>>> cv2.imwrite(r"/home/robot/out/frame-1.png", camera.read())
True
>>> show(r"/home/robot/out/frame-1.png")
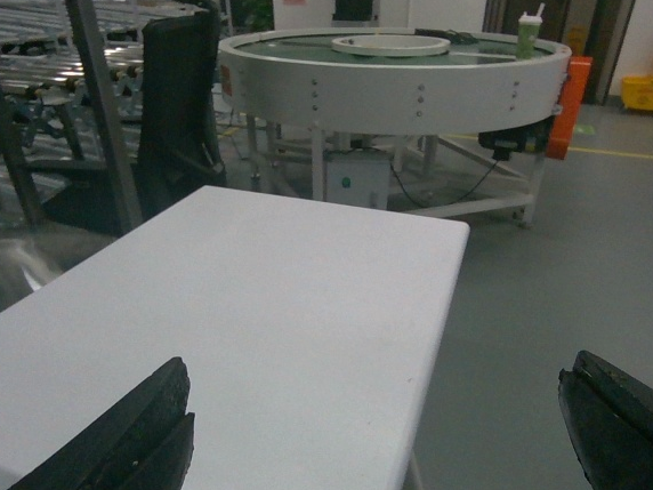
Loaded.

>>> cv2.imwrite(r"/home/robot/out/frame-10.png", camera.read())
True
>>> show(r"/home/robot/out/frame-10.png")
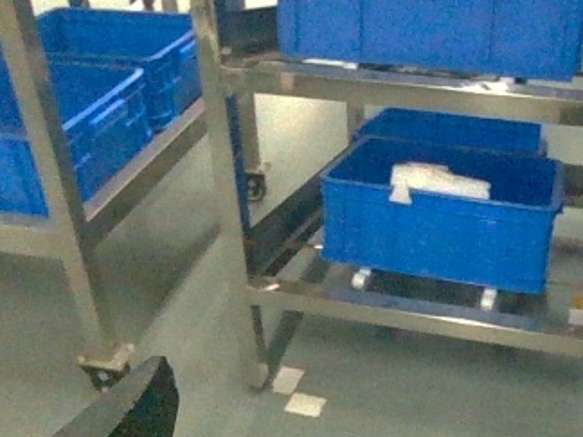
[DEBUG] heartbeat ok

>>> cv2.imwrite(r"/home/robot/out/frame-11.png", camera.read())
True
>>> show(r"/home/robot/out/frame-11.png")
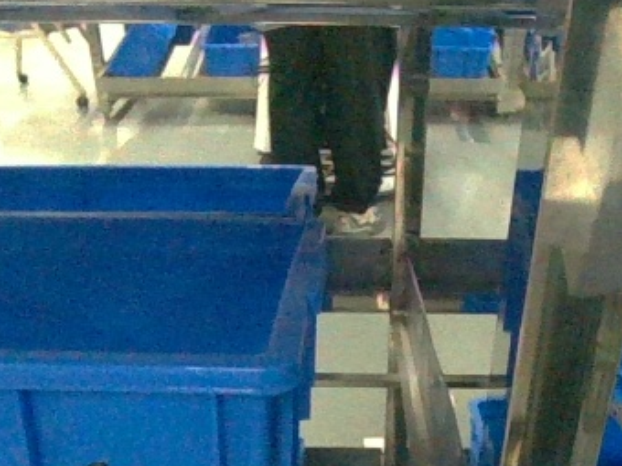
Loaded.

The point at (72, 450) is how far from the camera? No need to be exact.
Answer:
38 centimeters
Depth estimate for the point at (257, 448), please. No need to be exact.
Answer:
38 centimeters
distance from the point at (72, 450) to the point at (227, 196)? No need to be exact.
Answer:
62 centimeters
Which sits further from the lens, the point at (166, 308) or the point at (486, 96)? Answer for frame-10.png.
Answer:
The point at (166, 308)
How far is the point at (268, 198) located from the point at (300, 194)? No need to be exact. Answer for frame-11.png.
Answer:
12 centimeters
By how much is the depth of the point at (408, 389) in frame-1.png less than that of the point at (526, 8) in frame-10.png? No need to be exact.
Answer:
53 centimeters
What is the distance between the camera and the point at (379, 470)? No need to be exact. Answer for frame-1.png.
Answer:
36 centimeters
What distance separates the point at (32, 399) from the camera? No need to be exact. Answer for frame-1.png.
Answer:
43 centimeters
